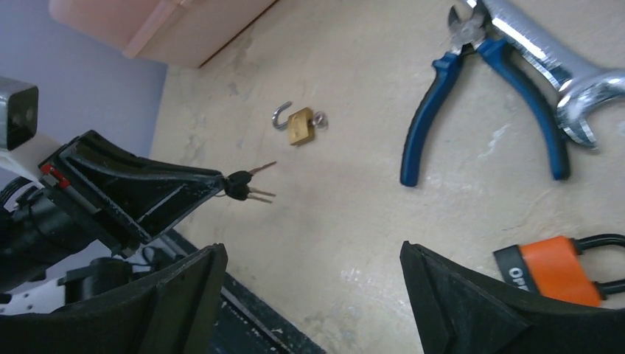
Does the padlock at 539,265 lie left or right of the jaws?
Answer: For the padlock at 539,265, it's right.
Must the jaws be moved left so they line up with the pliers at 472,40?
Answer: no
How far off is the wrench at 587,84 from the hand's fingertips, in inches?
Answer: About 7.7 in from the wrench at 587,84.
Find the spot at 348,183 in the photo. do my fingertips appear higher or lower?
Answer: In the photo, the fingertips appear lower than the spot at 348,183.
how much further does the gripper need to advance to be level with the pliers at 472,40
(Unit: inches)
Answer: Estimated 6.1 in.
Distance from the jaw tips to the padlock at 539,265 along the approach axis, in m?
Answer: 0.012 m or so.
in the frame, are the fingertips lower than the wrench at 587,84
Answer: Yes.
